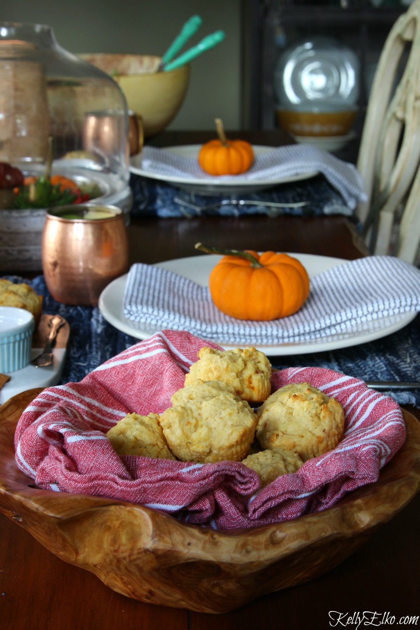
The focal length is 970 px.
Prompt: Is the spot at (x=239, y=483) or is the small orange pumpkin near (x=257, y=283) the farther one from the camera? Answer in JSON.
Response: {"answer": "small orange pumpkin near (x=257, y=283)"}

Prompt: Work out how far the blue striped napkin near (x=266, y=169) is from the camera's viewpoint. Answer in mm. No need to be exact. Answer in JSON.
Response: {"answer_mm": 1346}

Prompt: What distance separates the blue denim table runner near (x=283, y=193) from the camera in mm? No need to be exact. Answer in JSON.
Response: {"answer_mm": 1324}

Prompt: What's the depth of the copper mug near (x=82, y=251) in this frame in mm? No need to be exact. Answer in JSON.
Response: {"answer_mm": 930}

